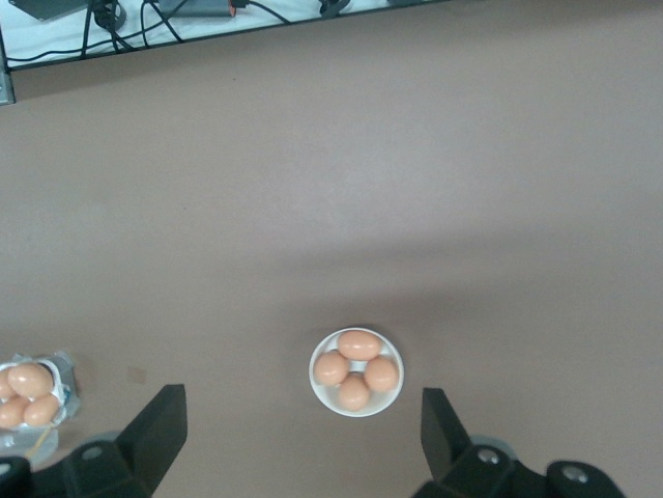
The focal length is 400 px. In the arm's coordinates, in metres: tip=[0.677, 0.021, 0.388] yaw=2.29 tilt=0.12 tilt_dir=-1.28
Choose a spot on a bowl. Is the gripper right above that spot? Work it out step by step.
Bowl: at (320, 394)
Going straight down, the gripper lands at: (354, 275)
Gap right in the picture ≈ -0.044 m
Gap up in the picture ≈ -0.154 m
Picture right, in the arm's axes = (cos(yaw), sin(yaw)) = (cos(2.29), sin(2.29)) = (-0.659, 0.752)
Picture up, in the arm's axes = (-sin(yaw), cos(yaw)) = (-0.752, -0.659)
Move = gap right * picture right + gap up * picture up = -0.044 * (-0.659, 0.752) + (-0.154) * (-0.752, -0.659) = (0.145, 0.068) m
New position = tip + move = (0.677, 0.021) + (0.145, 0.068) = (0.822, 0.089) m
Length of the move = sqrt(0.145^2 + 0.068^2) = 0.160 m
Lined up (within 0.02 m)? 0.160 >= 0.02, so no
